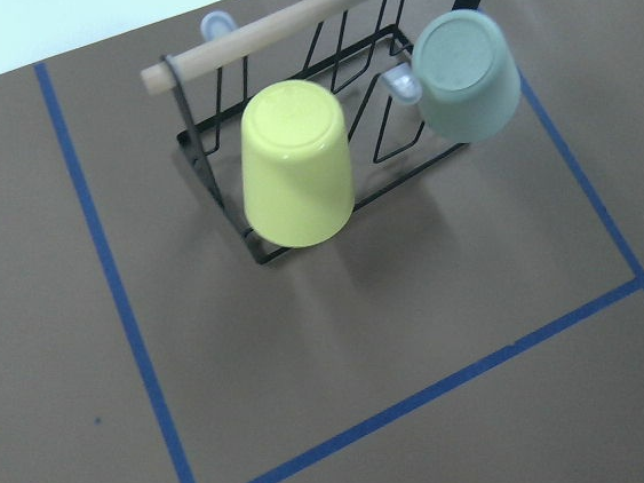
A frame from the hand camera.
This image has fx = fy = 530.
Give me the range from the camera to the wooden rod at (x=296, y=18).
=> 12.0 inches
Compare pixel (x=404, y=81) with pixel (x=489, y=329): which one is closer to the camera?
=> Pixel (x=404, y=81)
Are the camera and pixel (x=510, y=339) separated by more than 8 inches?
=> Yes
